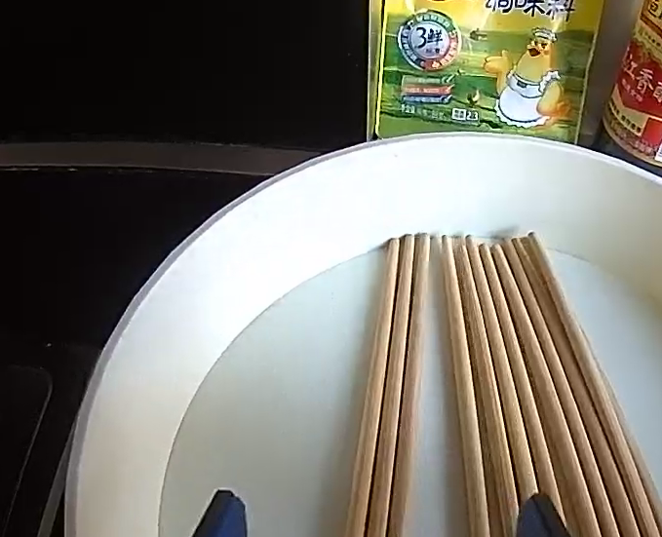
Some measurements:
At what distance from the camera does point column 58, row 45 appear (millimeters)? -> 308
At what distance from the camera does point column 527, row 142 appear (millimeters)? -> 243
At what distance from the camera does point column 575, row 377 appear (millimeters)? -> 232
